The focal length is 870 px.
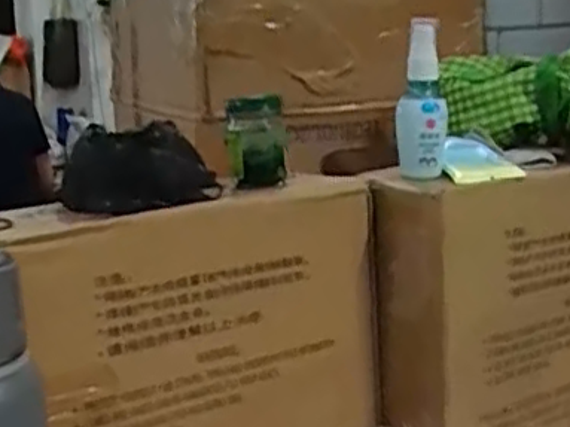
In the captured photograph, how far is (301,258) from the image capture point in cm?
63.2

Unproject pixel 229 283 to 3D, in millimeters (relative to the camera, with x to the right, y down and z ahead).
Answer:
(-38, 49, 607)

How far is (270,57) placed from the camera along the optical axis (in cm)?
88.1

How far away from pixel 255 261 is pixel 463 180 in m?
0.173

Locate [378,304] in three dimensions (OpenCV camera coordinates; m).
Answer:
(0.073, 0.071, 0.674)

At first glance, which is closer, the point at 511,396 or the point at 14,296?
the point at 14,296

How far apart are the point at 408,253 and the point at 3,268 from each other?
0.311 meters

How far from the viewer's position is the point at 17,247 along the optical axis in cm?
51.5

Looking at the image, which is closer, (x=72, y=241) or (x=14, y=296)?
(x=14, y=296)

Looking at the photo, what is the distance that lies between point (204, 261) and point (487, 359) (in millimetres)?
232

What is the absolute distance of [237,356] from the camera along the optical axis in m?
0.617

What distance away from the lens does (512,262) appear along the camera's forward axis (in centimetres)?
65.9

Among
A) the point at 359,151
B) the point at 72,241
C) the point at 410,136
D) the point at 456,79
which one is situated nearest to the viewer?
the point at 72,241

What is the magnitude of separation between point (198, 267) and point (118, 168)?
0.085 metres

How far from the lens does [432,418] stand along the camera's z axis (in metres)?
0.649

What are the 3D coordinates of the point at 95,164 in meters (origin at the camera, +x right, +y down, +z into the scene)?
(-0.123, -0.032, 0.570)

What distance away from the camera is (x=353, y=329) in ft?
2.168

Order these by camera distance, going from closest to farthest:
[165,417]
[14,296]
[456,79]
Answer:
1. [14,296]
2. [165,417]
3. [456,79]

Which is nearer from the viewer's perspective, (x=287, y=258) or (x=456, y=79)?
(x=287, y=258)

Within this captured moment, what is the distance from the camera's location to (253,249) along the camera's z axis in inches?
24.12

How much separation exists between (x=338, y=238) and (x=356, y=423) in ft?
0.474

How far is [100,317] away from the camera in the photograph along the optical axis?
0.557 metres

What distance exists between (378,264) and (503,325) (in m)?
0.107
